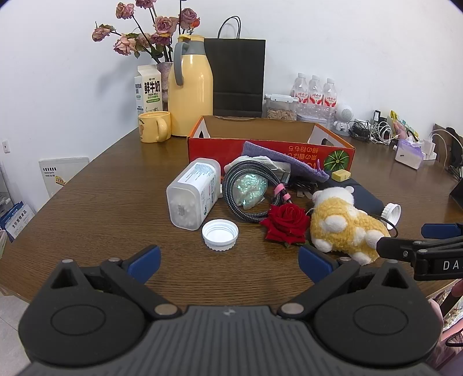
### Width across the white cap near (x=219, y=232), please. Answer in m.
Roughly 0.040 meters

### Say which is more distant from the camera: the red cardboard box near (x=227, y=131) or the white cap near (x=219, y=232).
The red cardboard box

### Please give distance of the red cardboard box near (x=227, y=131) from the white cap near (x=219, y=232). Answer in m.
Roughly 0.405 meters

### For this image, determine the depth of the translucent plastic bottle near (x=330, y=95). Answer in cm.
Roughly 74.1 centimeters

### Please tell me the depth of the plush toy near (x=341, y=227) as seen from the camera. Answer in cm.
Roughly 20.7 centimeters

